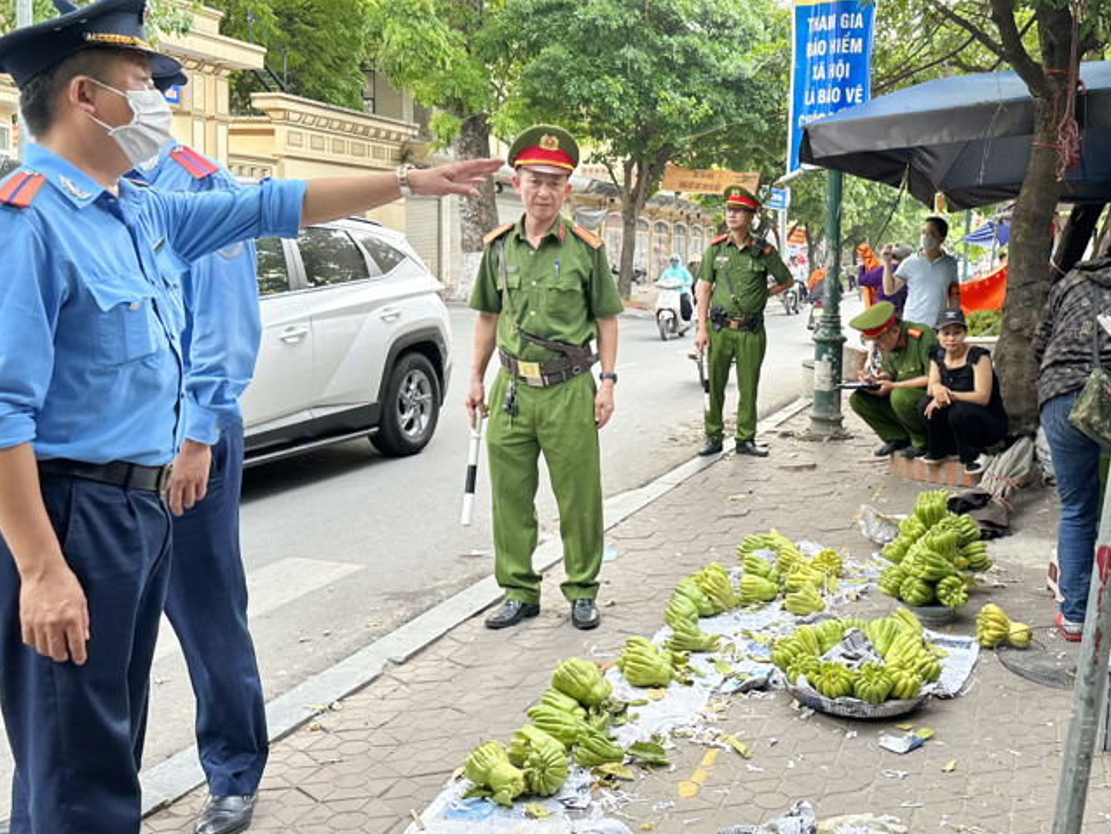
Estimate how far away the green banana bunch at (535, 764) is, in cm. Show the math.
Opposite edges: (538, 728), (538, 796)
True size ≈ 20.6 cm
Size in the image = 796 − 728 = 68 px
Focal length ≈ 1120 px
Distance = focal length × true size / size in the image = 1120 × 20.6 / 68 = 339.3 cm
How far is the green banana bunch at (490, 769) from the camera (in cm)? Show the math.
Opposite edges: (470, 752), (512, 804)
True size ≈ 19.8 cm
Size in the image = √((512 − 470)² + (804 − 752)²) = 67 px
Distance = focal length × true size / size in the image = 1120 × 19.8 / 67 = 331.0 cm
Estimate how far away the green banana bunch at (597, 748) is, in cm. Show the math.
Opposite edges: (570, 751), (624, 751)
True size ≈ 16.8 cm
Size in the image = 624 − 570 = 54 px
Distance = focal length × true size / size in the image = 1120 × 16.8 / 54 = 348.4 cm
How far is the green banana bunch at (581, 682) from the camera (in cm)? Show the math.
Opposite edges: (557, 665), (609, 697)
True size ≈ 21.3 cm
Size in the image = √((609 − 557)² + (697 − 665)²) = 61 px
Distance = focal length × true size / size in the image = 1120 × 21.3 / 61 = 391.1 cm
